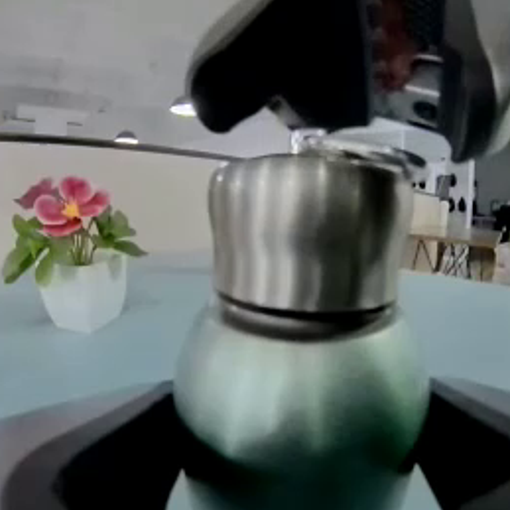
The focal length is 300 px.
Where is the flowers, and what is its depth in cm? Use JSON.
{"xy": [62, 207], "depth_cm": 22.6}
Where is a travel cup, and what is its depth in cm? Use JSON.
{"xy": [298, 418], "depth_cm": 7.0}
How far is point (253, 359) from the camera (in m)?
0.07
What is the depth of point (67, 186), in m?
0.23
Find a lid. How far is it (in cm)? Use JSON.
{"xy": [302, 233], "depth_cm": 7.1}
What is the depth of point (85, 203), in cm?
24.0
